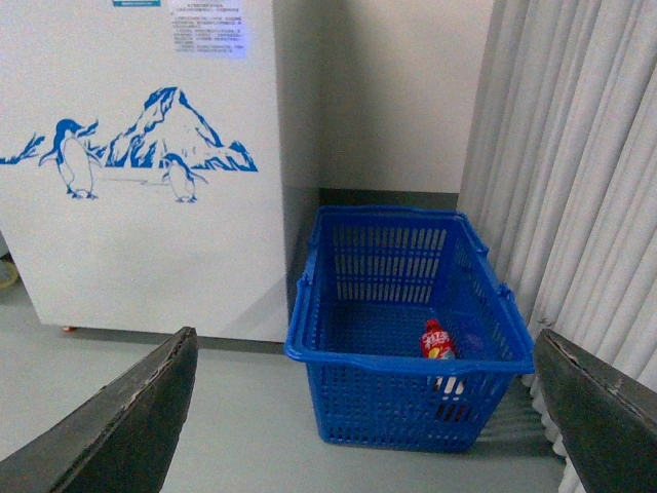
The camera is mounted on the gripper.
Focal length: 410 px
Q1. Please determine whether point 257,290 is closer to the camera than point 197,89. Return a boolean.
A1. False

Q2. point 422,301 vs point 494,394, which is further away
A2. Point 422,301.

Q3. Which is the more faraway one, point 123,393 or point 540,317?
A3. Point 540,317.

Q4. In the actual world, point 123,393 is how far from point 257,290? Round it.
A4. 68 centimeters.

Q5. Does point 415,311 lie beyond 190 centimeters of the camera? Return a boolean.
A5. False

Q6. How far would I have to move to get from point 415,311 to point 540,317 in a straight line? Round it.
A6. 30 centimeters.

